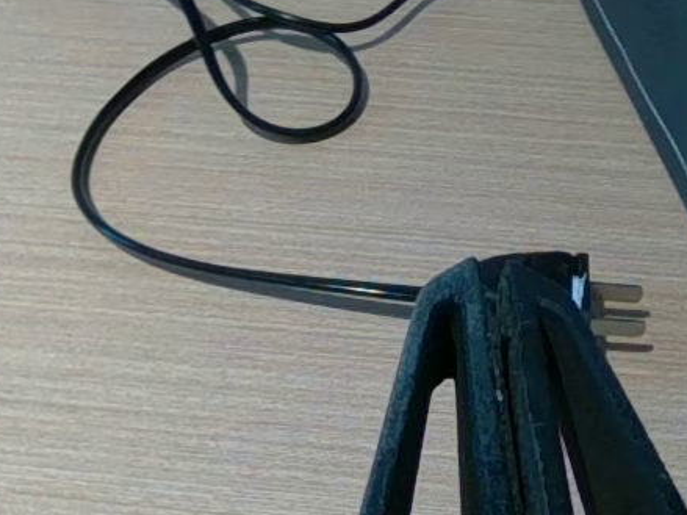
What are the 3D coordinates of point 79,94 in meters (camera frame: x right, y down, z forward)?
(-0.091, -0.056, 0.364)

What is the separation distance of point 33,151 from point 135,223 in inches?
2.04

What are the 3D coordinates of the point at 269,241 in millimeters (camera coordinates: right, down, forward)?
(-22, -4, 310)

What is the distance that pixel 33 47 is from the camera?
15.12 inches

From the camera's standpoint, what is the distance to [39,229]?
319mm

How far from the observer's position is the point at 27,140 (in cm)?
34.8

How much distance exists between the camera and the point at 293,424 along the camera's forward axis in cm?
26.3

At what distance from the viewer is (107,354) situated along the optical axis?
0.282 metres

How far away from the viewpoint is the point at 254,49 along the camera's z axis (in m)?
0.377

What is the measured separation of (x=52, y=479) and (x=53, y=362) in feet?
0.126

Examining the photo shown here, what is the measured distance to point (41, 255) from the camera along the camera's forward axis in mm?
310

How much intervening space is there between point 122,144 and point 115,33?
6.3cm

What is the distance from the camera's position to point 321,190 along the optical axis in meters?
0.324

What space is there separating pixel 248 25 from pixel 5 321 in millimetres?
150

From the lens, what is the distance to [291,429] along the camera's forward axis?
0.261 meters

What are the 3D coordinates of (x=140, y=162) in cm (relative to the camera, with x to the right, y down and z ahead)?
(-6.6, -3.0, 33.8)
